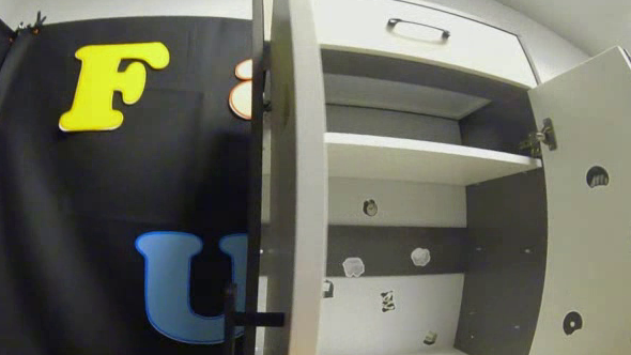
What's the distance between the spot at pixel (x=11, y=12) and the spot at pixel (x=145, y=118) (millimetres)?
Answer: about 893 millimetres
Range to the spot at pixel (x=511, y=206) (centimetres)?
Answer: about 60.3 centimetres
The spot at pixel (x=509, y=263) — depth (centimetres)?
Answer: about 58.8 centimetres
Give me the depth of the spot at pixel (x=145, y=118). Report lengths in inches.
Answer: about 30.4 inches
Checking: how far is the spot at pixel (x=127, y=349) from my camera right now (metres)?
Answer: about 0.627 metres
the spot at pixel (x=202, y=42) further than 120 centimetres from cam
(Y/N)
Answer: N
